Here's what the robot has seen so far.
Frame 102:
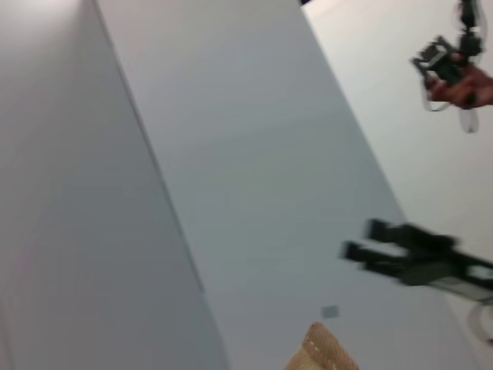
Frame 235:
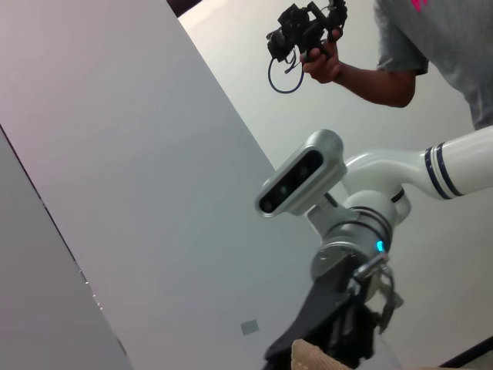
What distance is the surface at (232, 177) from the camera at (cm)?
around 88.9 cm

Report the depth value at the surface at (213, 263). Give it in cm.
around 83.9 cm

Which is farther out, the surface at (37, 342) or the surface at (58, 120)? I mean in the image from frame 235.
the surface at (58, 120)

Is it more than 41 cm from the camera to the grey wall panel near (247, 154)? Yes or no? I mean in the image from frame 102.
yes

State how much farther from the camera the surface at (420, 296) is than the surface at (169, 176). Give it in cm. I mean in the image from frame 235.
around 124.7 cm

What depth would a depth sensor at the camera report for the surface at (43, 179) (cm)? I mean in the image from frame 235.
around 83.7 cm

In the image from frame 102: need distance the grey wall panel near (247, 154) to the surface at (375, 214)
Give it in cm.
around 26.7 cm

